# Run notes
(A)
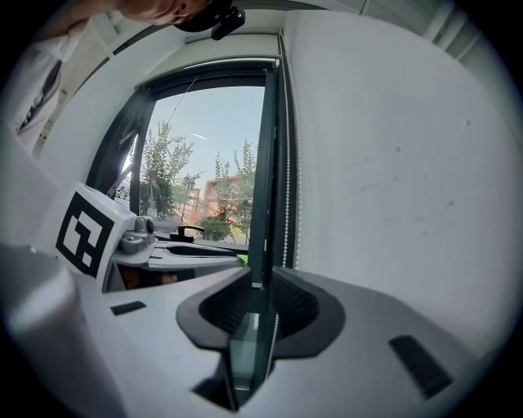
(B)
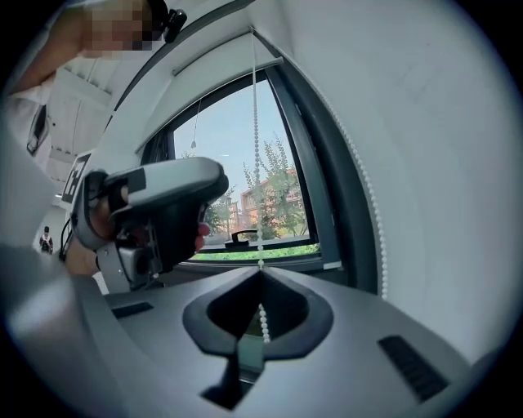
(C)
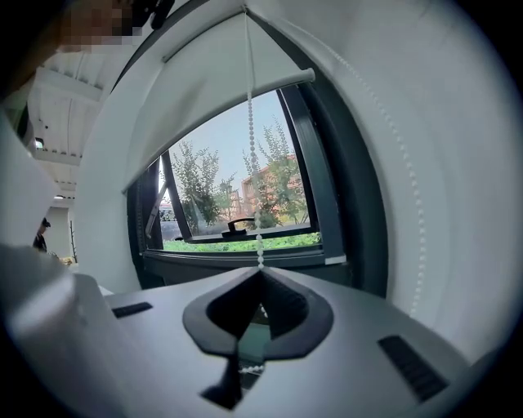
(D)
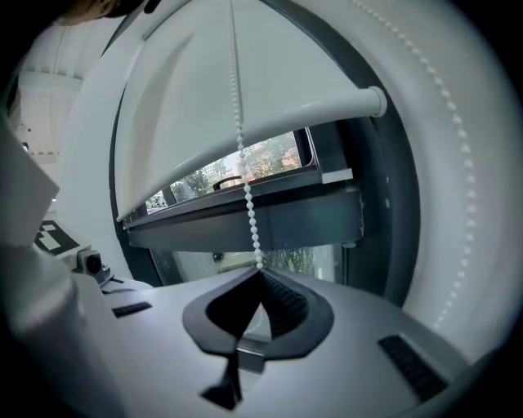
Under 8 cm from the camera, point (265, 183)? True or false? false
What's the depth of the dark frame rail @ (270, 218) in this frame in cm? 15.7 cm
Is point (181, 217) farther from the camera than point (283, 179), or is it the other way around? point (181, 217)
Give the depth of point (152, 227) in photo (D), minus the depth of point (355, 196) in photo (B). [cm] 10.0 cm
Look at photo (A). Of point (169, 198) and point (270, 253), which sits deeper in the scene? point (169, 198)
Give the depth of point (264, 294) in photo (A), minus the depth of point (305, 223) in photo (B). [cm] -20.4 cm
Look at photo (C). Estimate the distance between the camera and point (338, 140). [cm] 13.8 cm
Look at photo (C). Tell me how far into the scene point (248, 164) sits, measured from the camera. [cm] 44.6 cm
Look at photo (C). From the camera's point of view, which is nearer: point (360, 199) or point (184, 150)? point (360, 199)
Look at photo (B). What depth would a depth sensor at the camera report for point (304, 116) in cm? 24.5 cm
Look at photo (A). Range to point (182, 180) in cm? 47.4 cm
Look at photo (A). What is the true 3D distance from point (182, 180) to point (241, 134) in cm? 31.8 cm
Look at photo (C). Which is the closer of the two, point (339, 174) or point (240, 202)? point (339, 174)
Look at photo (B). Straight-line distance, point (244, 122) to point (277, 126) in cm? 15.5 cm
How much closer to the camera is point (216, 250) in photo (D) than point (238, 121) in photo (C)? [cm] 23.5 cm
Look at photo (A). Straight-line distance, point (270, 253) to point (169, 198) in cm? 51.5 cm
